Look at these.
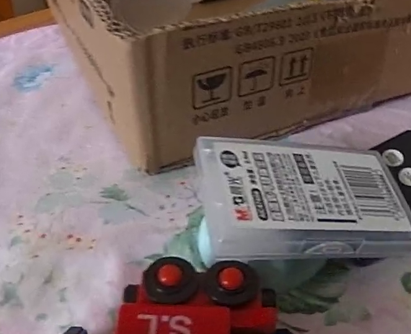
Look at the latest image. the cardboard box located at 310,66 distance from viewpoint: 232 mm
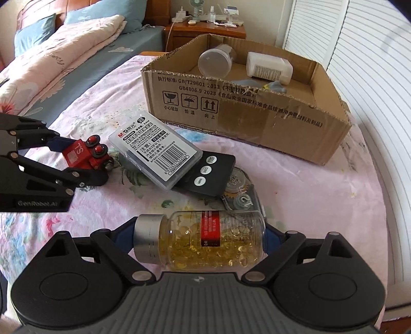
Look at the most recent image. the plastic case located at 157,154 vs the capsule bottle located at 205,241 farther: The plastic case
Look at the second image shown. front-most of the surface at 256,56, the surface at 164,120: The surface at 164,120
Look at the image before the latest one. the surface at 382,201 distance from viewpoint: 181 mm
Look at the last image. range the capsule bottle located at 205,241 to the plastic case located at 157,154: 103 mm
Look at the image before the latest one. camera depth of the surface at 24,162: 239 mm
